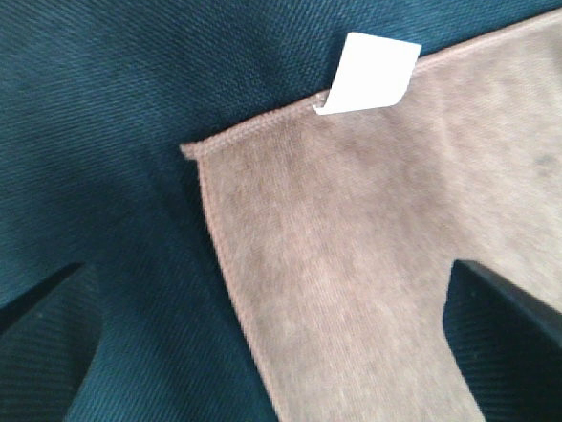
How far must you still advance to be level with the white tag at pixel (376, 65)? 6.9cm forward.
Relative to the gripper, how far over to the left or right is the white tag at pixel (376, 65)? Just about 3.8cm to the right.
